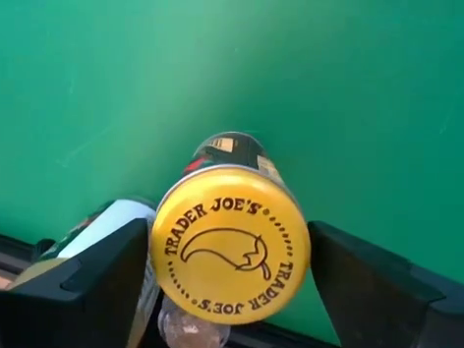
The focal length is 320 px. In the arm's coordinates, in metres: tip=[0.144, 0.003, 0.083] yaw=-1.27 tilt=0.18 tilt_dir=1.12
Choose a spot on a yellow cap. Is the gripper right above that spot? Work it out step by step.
Yellow cap: at (229, 257)
Going straight down, the gripper lands at: (220, 235)
Gap right in the picture ≈ 0.004 m
Gap up in the picture ≈ 0.002 m
Picture right, in the arm's axes = (cos(yaw), sin(yaw)) = (cos(-1.27), sin(-1.27)) = (0.296, -0.955)
Picture up, in the arm's axes = (-sin(yaw), cos(yaw)) = (0.955, 0.296)
Move = gap right × picture right + gap up × picture up = 0.004 × (0.296, -0.955) + 0.002 × (0.955, 0.296) = (0.003, -0.003) m
Goal = tip + move = (0.144, 0.003) + (0.003, -0.003) = (0.147, 0.000) m
Length of the move = √(0.003² + (-0.003)²) = 0.004 m
Lined up (within 0.02 m)? 0.004 < 0.02, so yes
